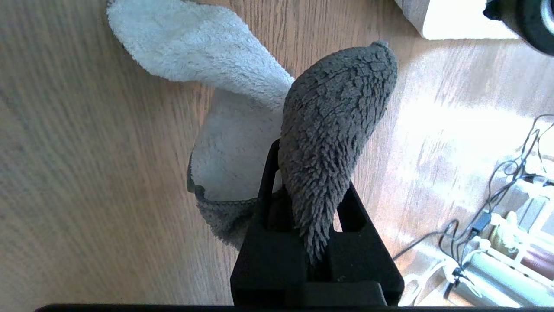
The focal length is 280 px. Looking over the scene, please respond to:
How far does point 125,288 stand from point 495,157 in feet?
3.646

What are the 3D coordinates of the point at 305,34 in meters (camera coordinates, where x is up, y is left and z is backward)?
(0.149, -0.034, -0.328)

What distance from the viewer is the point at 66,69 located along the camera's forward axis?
0.695 feet

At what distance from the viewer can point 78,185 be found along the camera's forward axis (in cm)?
24.6

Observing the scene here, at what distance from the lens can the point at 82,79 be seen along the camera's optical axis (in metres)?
0.219

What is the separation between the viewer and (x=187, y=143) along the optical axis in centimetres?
29.0

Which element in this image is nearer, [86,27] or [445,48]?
[86,27]

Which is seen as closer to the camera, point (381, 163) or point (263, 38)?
point (263, 38)

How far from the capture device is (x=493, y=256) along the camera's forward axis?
121.0 centimetres

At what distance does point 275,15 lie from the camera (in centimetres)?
29.7

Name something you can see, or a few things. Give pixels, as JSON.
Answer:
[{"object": "cloth", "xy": [243, 108]}]

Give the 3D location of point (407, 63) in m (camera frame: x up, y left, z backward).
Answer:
(0.164, -0.219, -0.467)

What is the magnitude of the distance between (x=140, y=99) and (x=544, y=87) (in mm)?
1296

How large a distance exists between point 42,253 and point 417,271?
94.7 centimetres

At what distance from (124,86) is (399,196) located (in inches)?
22.67

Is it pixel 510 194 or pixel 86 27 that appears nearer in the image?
pixel 86 27

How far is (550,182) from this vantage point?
1.231m

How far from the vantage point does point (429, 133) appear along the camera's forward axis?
0.602 meters
